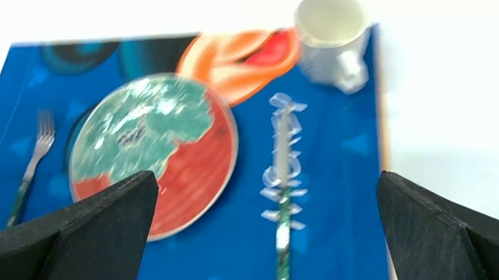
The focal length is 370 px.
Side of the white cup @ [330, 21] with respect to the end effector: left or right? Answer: Right
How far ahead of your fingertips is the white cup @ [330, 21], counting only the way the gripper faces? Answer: 305 millimeters
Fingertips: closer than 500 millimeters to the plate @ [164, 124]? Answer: Yes
